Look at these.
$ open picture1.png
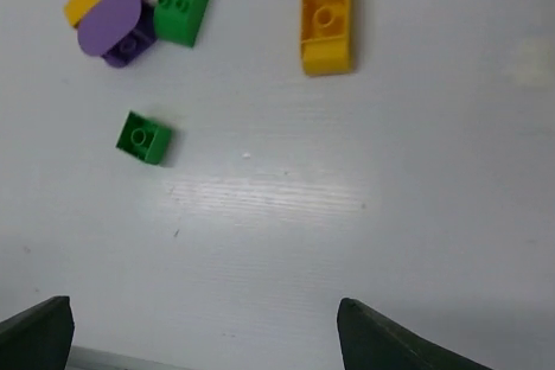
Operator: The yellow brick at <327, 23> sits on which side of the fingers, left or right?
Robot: right
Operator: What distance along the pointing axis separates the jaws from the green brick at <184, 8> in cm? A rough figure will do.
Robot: 27
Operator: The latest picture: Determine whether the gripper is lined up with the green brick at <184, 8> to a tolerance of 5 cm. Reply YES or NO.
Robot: YES
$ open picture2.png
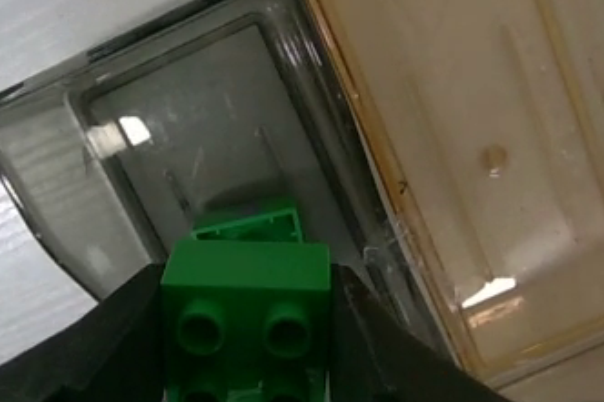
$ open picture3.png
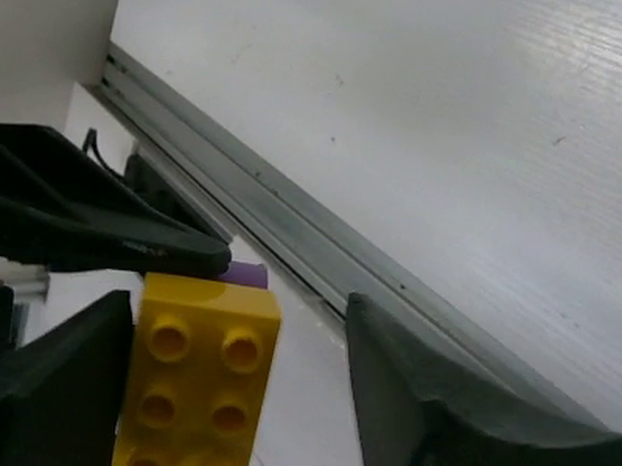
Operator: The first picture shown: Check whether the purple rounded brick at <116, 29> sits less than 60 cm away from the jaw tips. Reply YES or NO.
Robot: YES
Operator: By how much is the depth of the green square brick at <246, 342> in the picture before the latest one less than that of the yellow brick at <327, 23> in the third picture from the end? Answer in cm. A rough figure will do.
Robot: 17
